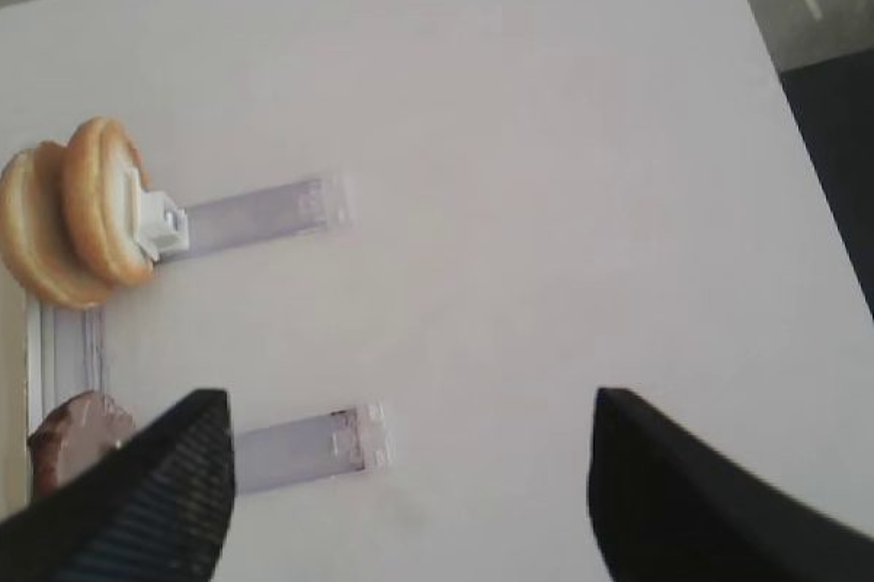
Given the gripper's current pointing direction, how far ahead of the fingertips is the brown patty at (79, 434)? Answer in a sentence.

In the pointing direction, the distance still to close between the jaws and the brown patty at (79, 434) is 192 millimeters.

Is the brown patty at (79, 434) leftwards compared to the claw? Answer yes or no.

Yes

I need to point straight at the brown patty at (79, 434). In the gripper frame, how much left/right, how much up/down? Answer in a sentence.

To line the gripper up with the brown patty at (79, 434) in its own frame, it should move 159 millimeters left and 124 millimeters down.

